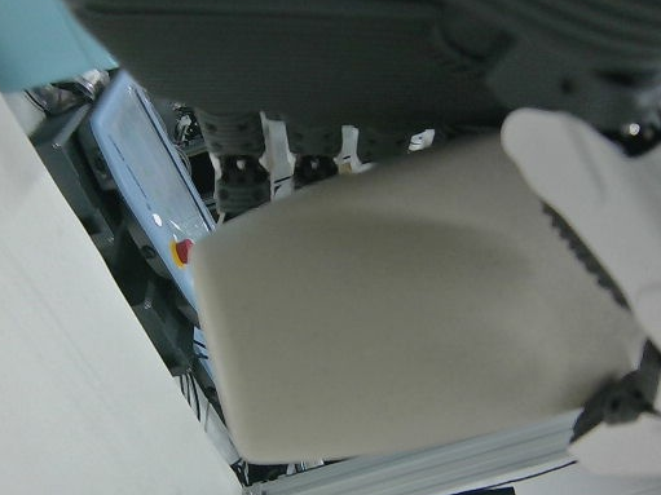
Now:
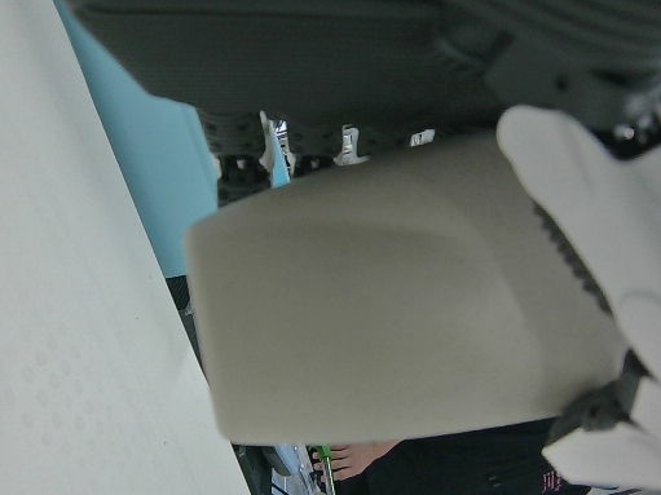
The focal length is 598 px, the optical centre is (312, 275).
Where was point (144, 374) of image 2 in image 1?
out of view
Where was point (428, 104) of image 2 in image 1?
on the gripper
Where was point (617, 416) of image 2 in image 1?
on the gripper
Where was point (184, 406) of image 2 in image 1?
[34, 233]
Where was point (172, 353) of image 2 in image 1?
[13, 172]
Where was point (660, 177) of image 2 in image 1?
moved
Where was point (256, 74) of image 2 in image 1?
on the gripper
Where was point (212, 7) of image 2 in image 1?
on the gripper
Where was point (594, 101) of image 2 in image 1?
on the gripper
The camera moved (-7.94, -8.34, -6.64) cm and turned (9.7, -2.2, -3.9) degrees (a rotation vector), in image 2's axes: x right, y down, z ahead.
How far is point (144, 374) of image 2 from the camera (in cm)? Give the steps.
In image 1: out of view, so can't triangulate
Depth by eye ~ 46.0 cm
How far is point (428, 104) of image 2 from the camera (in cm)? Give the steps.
In image 1: it moves with the camera, so can't triangulate
Depth by eye ~ 9.8 cm
